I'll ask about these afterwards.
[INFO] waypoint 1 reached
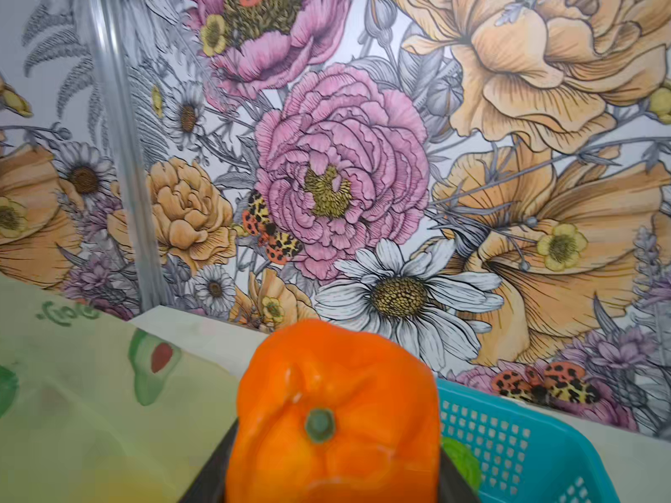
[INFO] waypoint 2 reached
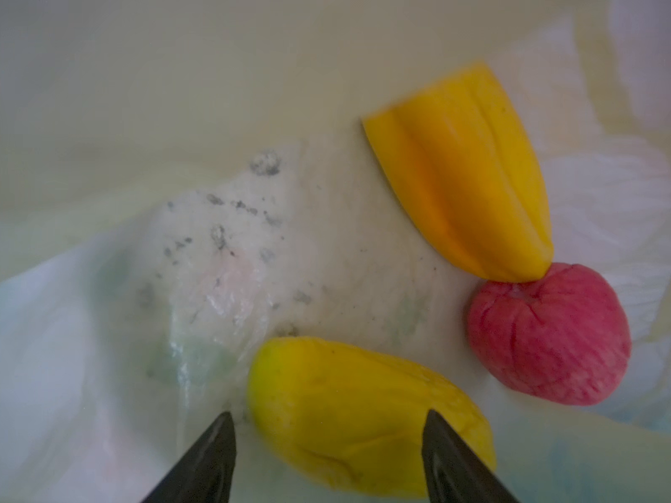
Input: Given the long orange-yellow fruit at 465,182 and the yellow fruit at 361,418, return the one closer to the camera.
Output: The yellow fruit.
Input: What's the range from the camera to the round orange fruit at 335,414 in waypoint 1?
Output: 2.7in.
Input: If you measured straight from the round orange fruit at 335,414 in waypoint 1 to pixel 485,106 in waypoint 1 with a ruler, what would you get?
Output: 18.6in.
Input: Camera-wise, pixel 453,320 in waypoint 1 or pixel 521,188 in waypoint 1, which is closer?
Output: Pixel 521,188 in waypoint 1.
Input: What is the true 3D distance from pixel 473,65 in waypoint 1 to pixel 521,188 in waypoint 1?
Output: 7.0in.
